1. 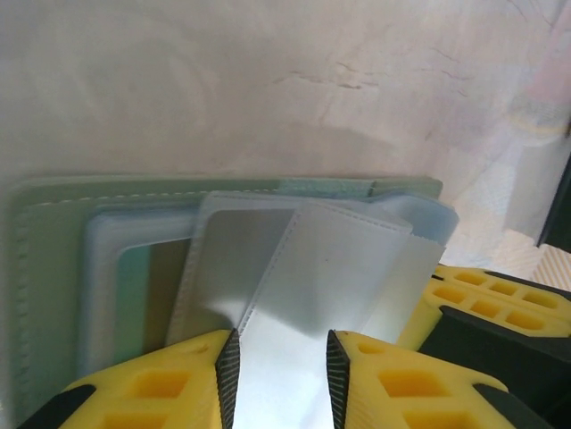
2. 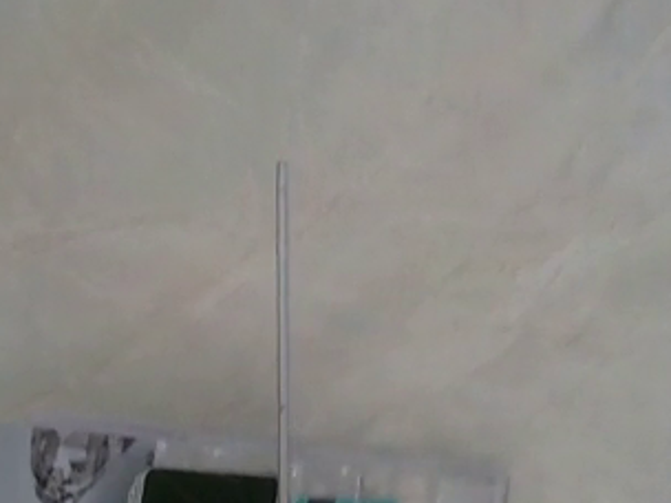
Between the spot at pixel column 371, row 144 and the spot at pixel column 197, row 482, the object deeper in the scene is the spot at pixel column 371, row 144.
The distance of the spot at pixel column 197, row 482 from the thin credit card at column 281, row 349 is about 6.3 centimeters.
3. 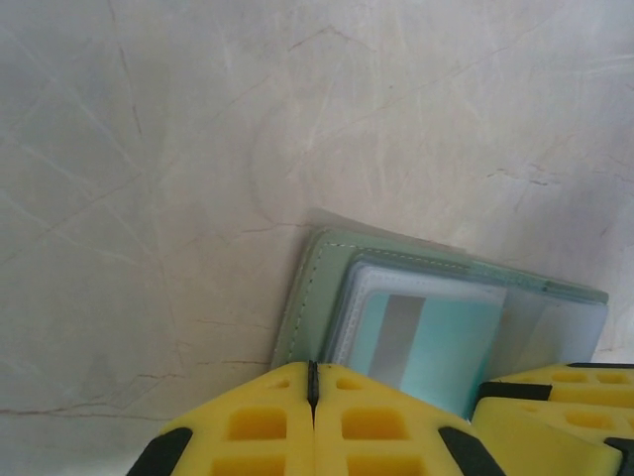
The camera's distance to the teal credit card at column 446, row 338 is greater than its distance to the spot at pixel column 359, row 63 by 2.9 centimeters.
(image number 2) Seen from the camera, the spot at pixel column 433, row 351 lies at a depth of 25.8 centimeters.
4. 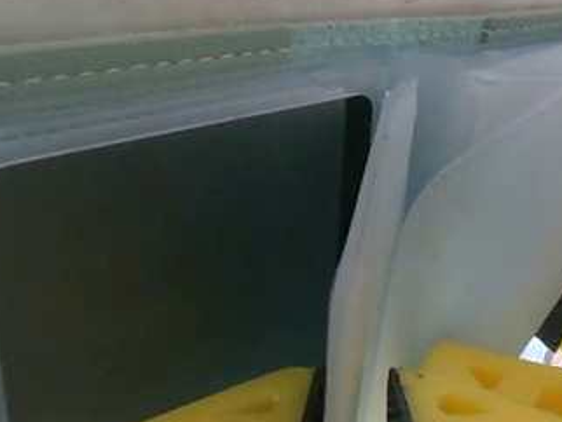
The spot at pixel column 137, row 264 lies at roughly 9.4 centimeters from the camera.
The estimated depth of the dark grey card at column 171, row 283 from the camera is 9.8 centimeters.
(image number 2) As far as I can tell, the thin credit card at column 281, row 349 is 26.1 centimeters from the camera.
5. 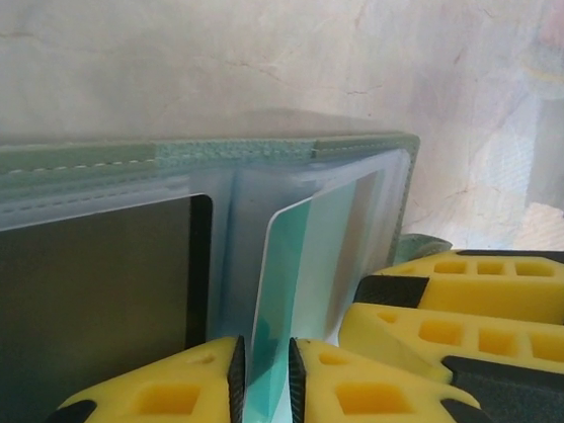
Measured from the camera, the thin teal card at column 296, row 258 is 9.7 centimeters away.
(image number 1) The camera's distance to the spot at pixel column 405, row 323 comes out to 12.4 centimeters.
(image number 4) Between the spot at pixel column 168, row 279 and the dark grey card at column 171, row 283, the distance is 0.1 centimeters.
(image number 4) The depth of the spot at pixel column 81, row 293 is 9.0 centimeters.
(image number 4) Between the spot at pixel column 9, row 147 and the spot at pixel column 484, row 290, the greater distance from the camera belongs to the spot at pixel column 484, row 290.
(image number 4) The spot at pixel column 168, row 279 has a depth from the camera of 9.7 centimeters.
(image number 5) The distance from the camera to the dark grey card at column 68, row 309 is 6.6 centimeters.
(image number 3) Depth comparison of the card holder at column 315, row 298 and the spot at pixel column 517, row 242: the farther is the spot at pixel column 517, row 242.
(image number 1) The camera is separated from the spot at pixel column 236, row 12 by 6.7 centimeters.
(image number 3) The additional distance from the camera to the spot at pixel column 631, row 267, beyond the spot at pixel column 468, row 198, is 6.9 centimeters.
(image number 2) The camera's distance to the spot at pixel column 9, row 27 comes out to 31.0 centimeters.
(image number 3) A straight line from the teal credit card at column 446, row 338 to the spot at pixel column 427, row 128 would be 6.0 centimeters long.
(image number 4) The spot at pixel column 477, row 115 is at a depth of 11.5 centimeters.
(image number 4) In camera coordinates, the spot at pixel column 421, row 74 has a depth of 11.2 centimeters.
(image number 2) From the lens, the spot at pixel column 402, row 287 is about 26.4 centimeters away.
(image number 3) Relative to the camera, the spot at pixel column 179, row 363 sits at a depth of 8.3 centimeters.
